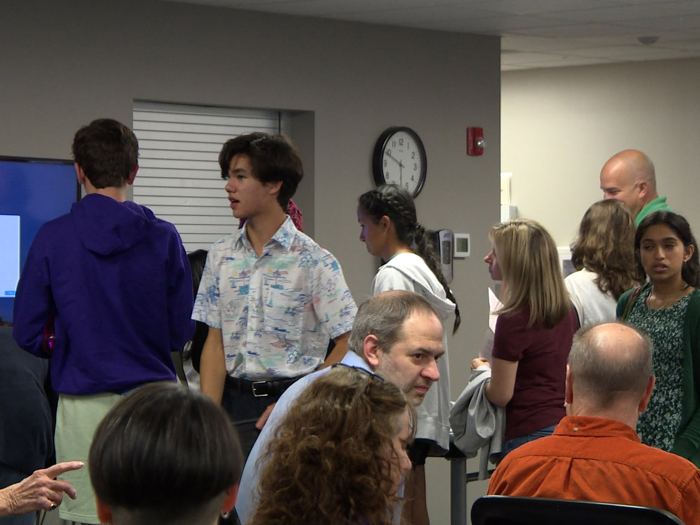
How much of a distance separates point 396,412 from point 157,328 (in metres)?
2.72

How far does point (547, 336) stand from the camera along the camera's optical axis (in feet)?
23.5

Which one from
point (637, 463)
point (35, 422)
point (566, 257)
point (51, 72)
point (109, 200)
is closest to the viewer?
point (637, 463)

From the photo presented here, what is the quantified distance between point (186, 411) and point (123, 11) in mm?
8070

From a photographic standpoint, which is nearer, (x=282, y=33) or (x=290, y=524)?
(x=290, y=524)

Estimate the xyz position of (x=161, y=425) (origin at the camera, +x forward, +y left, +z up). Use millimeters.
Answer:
(2604, 258, -224)

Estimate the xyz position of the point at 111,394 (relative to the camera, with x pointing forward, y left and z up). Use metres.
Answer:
(5.76, 0.72, -0.40)

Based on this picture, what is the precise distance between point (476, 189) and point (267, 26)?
246 centimetres

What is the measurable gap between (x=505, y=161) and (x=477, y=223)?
4452 mm

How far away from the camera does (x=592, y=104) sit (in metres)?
16.6

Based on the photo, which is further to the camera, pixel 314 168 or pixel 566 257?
pixel 566 257

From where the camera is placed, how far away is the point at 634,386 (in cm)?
473

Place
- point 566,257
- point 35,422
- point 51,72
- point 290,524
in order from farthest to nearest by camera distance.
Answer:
point 566,257 > point 51,72 > point 35,422 > point 290,524

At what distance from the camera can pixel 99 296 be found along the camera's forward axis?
5.77 m

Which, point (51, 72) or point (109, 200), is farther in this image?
point (51, 72)

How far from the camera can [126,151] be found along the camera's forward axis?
5.97 metres

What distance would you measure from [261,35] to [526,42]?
2.98 m

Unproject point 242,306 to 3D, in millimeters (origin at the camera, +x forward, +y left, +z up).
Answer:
(6133, 348, -141)

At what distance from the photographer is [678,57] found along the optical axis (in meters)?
15.5

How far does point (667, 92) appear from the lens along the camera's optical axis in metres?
15.8

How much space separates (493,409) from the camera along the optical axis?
24.3ft

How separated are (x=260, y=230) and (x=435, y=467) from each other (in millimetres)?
6994

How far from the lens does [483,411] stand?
7425 millimetres
